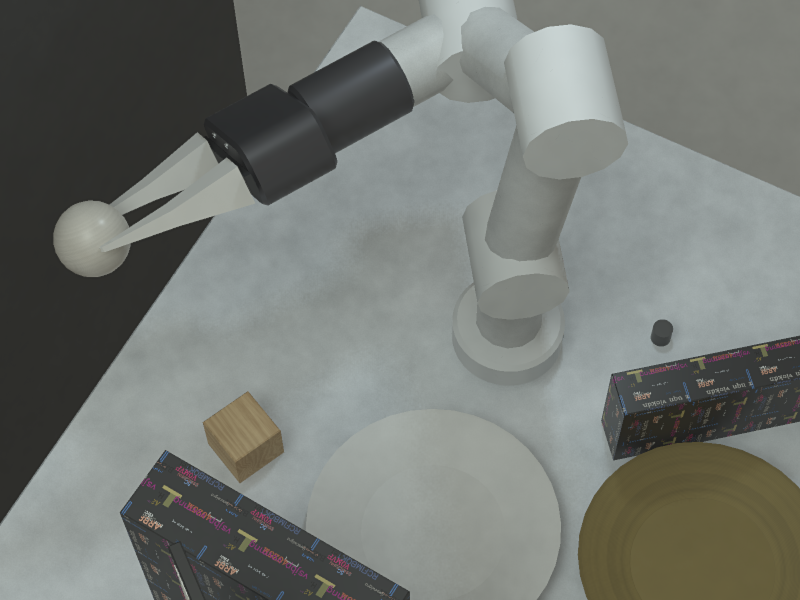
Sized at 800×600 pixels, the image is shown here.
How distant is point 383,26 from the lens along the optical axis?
1710 mm

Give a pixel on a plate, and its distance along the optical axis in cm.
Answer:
(441, 507), 146.8 cm

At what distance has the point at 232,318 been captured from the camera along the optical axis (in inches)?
61.37

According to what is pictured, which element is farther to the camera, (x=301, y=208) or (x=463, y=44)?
(x=301, y=208)

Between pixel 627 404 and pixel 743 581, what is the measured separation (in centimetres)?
17.5

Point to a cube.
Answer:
(243,437)

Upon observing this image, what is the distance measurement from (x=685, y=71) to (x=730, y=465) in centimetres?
118.8

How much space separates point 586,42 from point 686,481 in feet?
1.40

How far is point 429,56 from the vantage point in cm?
133.6

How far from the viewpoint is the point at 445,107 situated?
1.66 m

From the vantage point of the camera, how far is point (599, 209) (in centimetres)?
160.9

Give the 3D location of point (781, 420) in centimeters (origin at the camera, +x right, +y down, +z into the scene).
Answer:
(32.2, 10.2, 149.4)

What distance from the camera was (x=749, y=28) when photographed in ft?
8.50

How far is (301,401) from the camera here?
1.52 meters

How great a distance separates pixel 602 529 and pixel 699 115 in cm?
119.1

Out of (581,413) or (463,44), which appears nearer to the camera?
(463,44)

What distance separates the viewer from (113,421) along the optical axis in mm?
1512

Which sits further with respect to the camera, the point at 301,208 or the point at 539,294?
the point at 301,208

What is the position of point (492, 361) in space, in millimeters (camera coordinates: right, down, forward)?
(78, 52, 1497)
